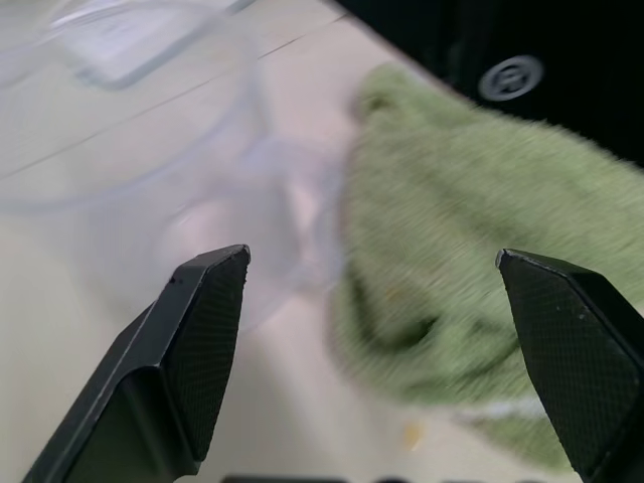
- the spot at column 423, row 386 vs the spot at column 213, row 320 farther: The spot at column 423, row 386
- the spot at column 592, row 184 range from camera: 0.148 metres
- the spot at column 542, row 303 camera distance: 0.082 metres
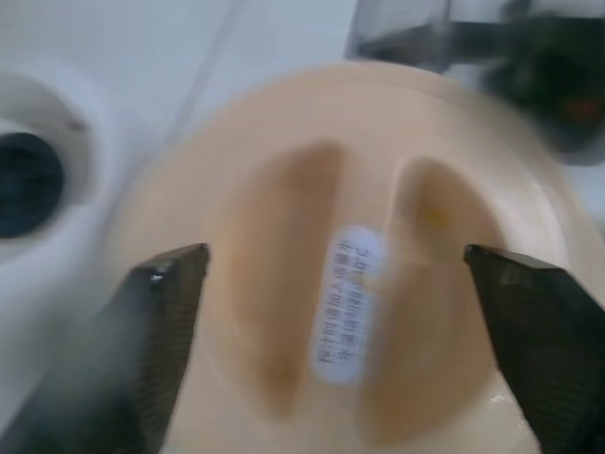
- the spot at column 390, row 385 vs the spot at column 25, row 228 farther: The spot at column 25, row 228
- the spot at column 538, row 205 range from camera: 0.108 metres
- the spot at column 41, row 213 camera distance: 0.154 metres
